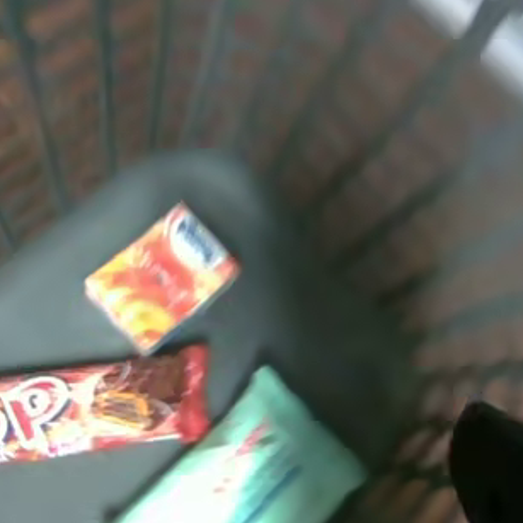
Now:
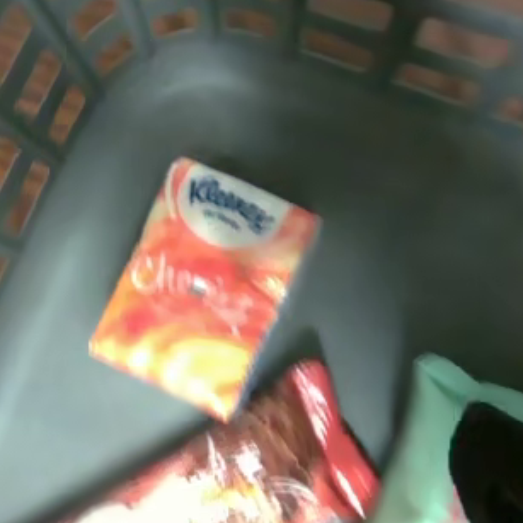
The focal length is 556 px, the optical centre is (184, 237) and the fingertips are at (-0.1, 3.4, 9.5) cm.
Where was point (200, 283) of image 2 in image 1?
[163, 274]
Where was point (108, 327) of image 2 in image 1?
[101, 275]
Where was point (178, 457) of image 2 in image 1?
[105, 367]
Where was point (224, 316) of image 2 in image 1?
[168, 296]
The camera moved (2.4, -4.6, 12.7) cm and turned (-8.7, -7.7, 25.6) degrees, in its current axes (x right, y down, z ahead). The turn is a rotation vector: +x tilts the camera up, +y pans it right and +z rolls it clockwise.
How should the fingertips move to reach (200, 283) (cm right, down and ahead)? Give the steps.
Same point in image 1: (163, 274)
Lens distortion: small
Corrected for the turn = (163, 274) rotated by (8.7, 7.7, -25.6) degrees = (235, 181)
Disparity in y = 181 - 283 = -102 px
Pixels from centre = 181 - 237 = -56 px
Depth = (focal length * move down - pixels from centre * move ahead) / disparity = (556 * (-4.6) - (-56) * 12.7) / (-102) = (-2557.6 - (-711.2)) / (-102) = -1846.4 / (-102) = 18.1 cm
Right of the camera = (x - centre x) * depth / focal length = (200 - 184) * 18.1 / 556 = 0.5 cm
Down from the camera = (y - centre y) * depth / focal length = (283 - 237) * 18.1 / 556 = 1.5 cm
Offset = (right, down, depth) - fingertips = (0.5, 1.5, 18.1) - (-0.1, 3.4, 9.5) = (0.6, -1.9, 8.6) cm
If I closed now, would that point be between the fingertips? no
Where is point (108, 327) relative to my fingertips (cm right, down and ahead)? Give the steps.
Same point in image 1: (101, 275)
Lens distortion: small
Corrected for the turn = (101, 275) rotated by (8.7, 7.7, -25.6) degrees = (180, 209)
Disparity in y = 209 - 327 = -118 px
Pixels from centre = 209 - 237 = -28 px
Depth = (focal length * move down - pixels from centre * move ahead) / disparity = (556 * (-4.6) - (-28) * 12.7) / (-118) = (-2557.6 - (-355.6)) / (-118) = -2202 / (-118) = 18.7 cm
Right of the camera = (x - centre x) * depth / focal length = (108 - 184) * 18.7 / 556 = -2.6 cm
Down from the camera = (y - centre y) * depth / focal length = (327 - 237) * 18.7 / 556 = 3.0 cm
Offset = (right, down, depth) - fingertips = (-2.6, 3.0, 18.7) - (-0.1, 3.4, 9.5) = (-2.5, -0.4, 9.2) cm
If I closed now, would that point be between the fingertips? no
